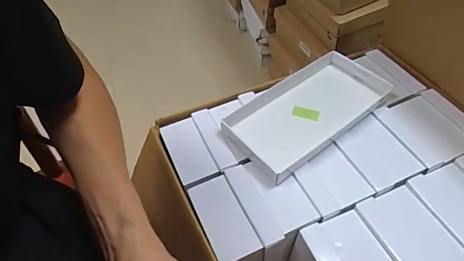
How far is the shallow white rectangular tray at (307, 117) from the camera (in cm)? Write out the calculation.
Edges: (246, 156), (362, 66)
Actual size ≈ 27.3 cm
Apparent size = √((362 - 246)² + (156 - 66)²) = 147 px
Focal length ≈ 370 px
Depth = focal length · actual size / apparent size = 370 · 27.3 / 147 = 68.7 cm
